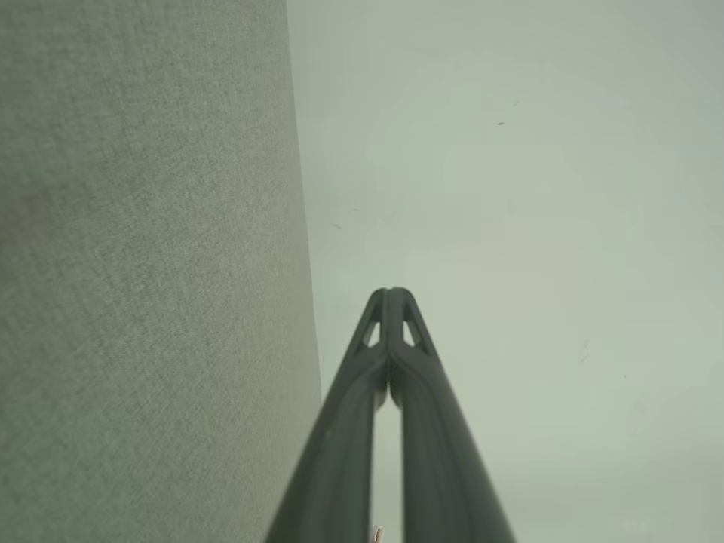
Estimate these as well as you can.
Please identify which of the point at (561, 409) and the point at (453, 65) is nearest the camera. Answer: point at (453, 65)
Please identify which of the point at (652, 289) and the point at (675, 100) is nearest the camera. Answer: point at (675, 100)
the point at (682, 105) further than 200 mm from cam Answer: yep
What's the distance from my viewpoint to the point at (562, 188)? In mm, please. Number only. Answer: 511
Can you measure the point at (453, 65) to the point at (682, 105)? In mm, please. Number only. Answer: 301
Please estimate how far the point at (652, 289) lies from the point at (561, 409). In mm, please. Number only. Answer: 285
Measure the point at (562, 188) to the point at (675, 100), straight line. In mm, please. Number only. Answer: 171
